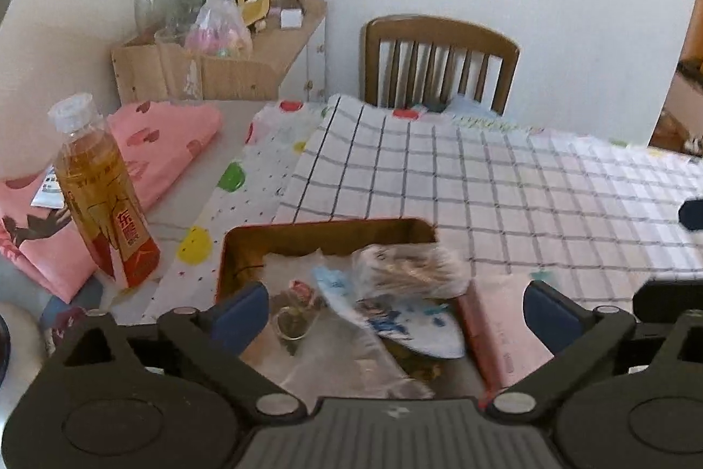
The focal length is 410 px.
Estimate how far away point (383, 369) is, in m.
0.204
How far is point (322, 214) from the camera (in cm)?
44.5
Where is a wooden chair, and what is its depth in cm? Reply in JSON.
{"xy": [439, 61], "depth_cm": 120.6}
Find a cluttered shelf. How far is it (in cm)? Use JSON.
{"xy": [218, 56], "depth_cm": 63.0}
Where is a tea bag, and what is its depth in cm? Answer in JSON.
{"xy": [293, 318], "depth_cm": 25.5}
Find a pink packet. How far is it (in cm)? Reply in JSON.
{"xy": [501, 326], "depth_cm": 32.0}
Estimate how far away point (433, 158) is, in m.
0.554
